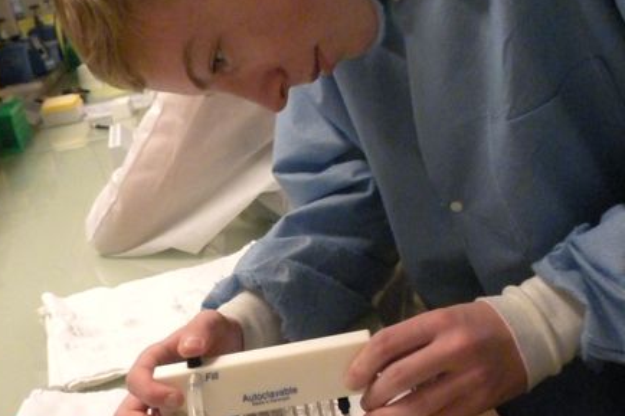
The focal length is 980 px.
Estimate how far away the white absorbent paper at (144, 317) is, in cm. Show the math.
Edges: (41, 297), (249, 247)
Real size ≈ 22.9 cm
Size in pixels = √((249 − 41)² + (297 − 247)²) = 214 px
Distance from the camera = focal length × real size / size in pixels = 980 × 22.9 / 214 = 104.9 cm
